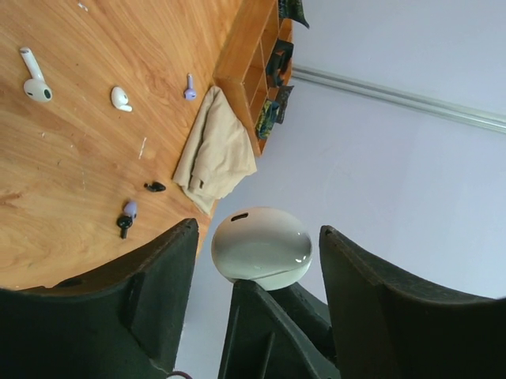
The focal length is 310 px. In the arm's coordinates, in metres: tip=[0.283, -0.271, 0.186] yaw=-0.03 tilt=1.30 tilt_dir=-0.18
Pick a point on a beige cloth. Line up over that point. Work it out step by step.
Beige cloth: at (217, 158)
Where the gripper would land: (256, 230)
Error right in the picture ≈ 0.236 m (as if seen from straight overhead; perspective puts the point's pixel left of the landing spot)
Error up in the picture ≈ -0.287 m (as if seen from straight overhead; perspective puts the point's pixel above the landing spot)
Picture right, in the arm's axes = (cos(yaw), sin(yaw)) = (cos(-0.03), sin(-0.03)) = (1.000, -0.030)
Picture up, in the arm's axes = (-sin(yaw), cos(yaw)) = (0.030, 1.000)
Move = error right × picture right + error up × picture up = 0.236 × (1.000, -0.030) + (-0.287) × (0.030, 1.000) = (0.227, -0.294) m
New position = tip + move = (0.283, -0.271) + (0.227, -0.294) = (0.510, -0.565) m
Distance to move = √(0.227² + (-0.294)²) = 0.371 m
Already lined up (within 0.02 m)? 0.371 ≥ 0.02, so no
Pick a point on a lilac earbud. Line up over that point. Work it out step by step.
Lilac earbud: at (190, 94)
Where the gripper would land: (256, 230)
Error right in the picture ≈ 0.226 m (as if seen from straight overhead; perspective puts the point's pixel left of the landing spot)
Error up in the picture ≈ -0.144 m (as if seen from straight overhead; perspective puts the point's pixel above the landing spot)
Picture right, in the arm's axes = (cos(yaw), sin(yaw)) = (cos(-0.03), sin(-0.03)) = (1.000, -0.030)
Picture up, in the arm's axes = (-sin(yaw), cos(yaw)) = (0.030, 1.000)
Move = error right × picture right + error up × picture up = 0.226 × (1.000, -0.030) + (-0.144) × (0.030, 1.000) = (0.222, -0.151) m
New position = tip + move = (0.283, -0.271) + (0.222, -0.151) = (0.505, -0.422) m
Distance to move = √(0.222² + (-0.151)²) = 0.268 m
Already lined up (within 0.02 m)? 0.268 ≥ 0.02, so no
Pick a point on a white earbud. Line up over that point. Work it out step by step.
White earbud: at (118, 96)
Where the gripper would land: (256, 230)
Error right in the picture ≈ 0.114 m (as if seen from straight overhead; perspective puts the point's pixel left of the landing spot)
Error up in the picture ≈ -0.056 m (as if seen from straight overhead; perspective puts the point's pixel above the landing spot)
Picture right, in the arm's axes = (cos(yaw), sin(yaw)) = (cos(-0.03), sin(-0.03)) = (1.000, -0.030)
Picture up, in the arm's axes = (-sin(yaw), cos(yaw)) = (0.030, 1.000)
Move = error right × picture right + error up × picture up = 0.114 × (1.000, -0.030) + (-0.056) × (0.030, 1.000) = (0.112, -0.059) m
New position = tip + move = (0.283, -0.271) + (0.112, -0.059) = (0.395, -0.330) m
Distance to move = √(0.112² + (-0.059)²) = 0.127 m
Already lined up (within 0.02 m)? 0.127 ≥ 0.02, so no
